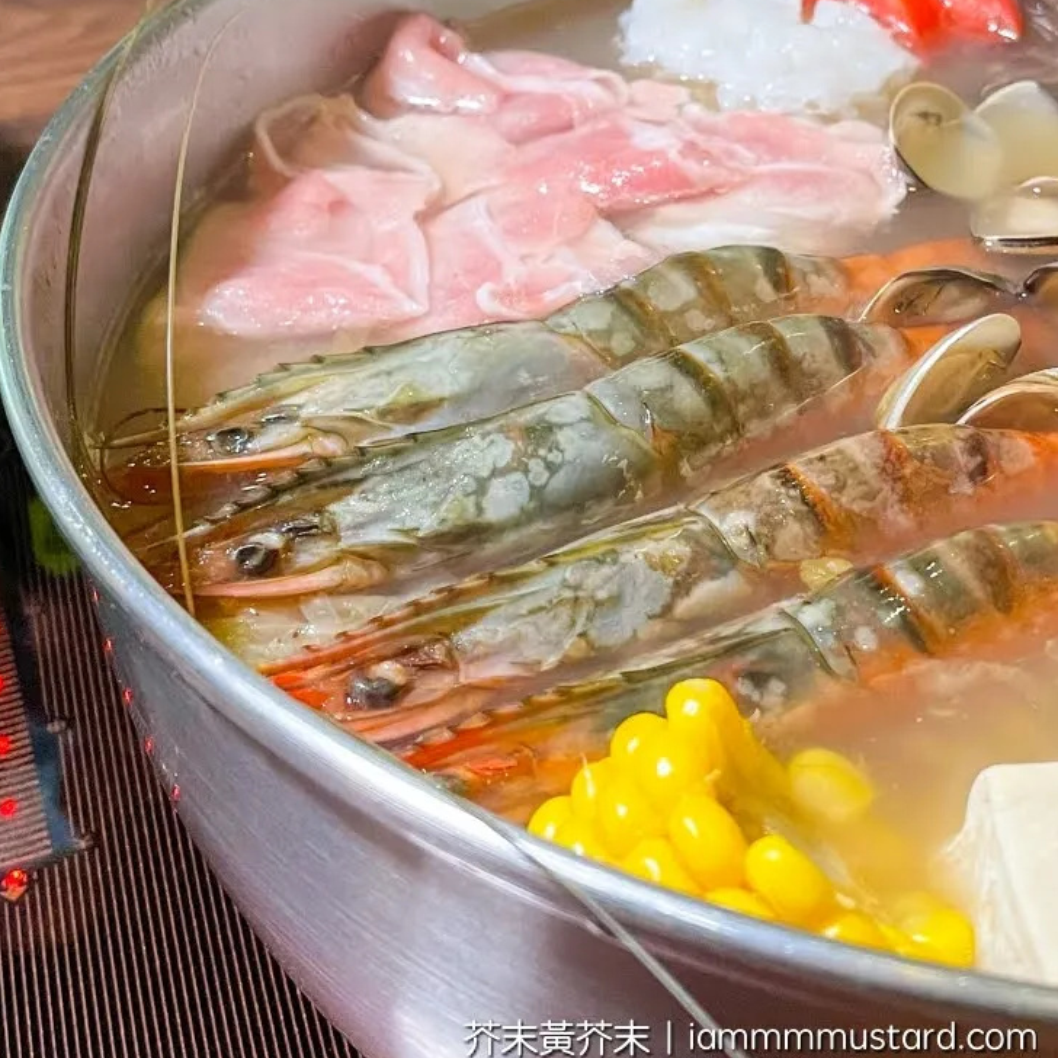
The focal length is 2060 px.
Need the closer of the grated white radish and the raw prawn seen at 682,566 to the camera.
The raw prawn.
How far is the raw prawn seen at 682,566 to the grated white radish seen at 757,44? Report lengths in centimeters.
~13.3cm.
